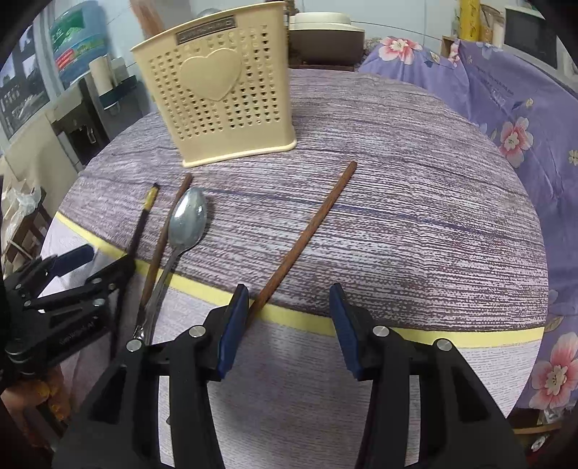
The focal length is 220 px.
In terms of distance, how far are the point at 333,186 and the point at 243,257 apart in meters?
0.095

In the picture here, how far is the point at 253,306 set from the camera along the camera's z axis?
127 millimetres

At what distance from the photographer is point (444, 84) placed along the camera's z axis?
1.479 feet

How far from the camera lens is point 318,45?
1.555ft

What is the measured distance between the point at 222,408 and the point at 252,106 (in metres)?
0.234

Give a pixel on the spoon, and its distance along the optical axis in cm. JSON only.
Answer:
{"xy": [187, 220], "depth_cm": 15.7}

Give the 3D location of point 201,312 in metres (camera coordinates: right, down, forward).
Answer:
(-0.057, 0.051, 0.128)

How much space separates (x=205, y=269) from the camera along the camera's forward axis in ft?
0.482

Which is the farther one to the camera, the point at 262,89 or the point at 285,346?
the point at 262,89

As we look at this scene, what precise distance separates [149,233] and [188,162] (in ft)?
0.322

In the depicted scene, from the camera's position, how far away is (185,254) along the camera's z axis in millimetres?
156

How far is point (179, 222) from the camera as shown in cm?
15.4

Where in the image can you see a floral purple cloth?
(506, 119)

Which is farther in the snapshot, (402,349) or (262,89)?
(262,89)

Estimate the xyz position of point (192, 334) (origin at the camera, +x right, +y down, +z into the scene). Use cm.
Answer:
(-3.6, 3.8, 7.1)

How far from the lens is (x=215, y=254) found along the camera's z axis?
15.4 centimetres

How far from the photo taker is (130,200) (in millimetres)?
209

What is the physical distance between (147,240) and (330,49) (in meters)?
0.673

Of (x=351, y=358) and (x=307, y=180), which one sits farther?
(x=307, y=180)
